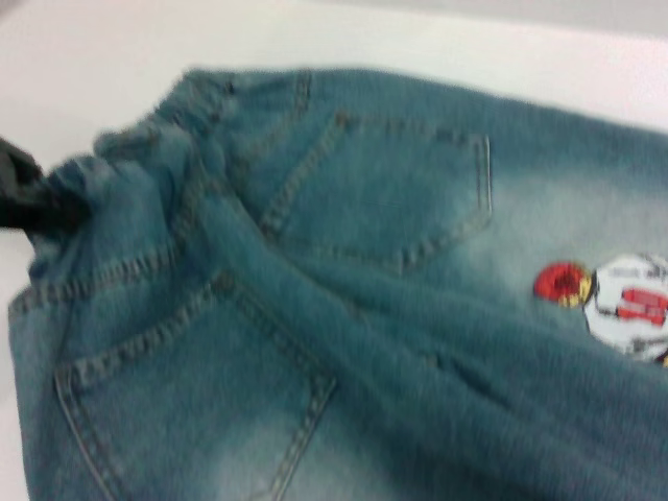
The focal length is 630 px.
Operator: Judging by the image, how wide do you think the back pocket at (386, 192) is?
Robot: 13.2 cm
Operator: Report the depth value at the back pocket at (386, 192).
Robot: 38.8 cm
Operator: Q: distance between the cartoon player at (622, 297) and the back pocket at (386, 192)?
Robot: 14.6 cm
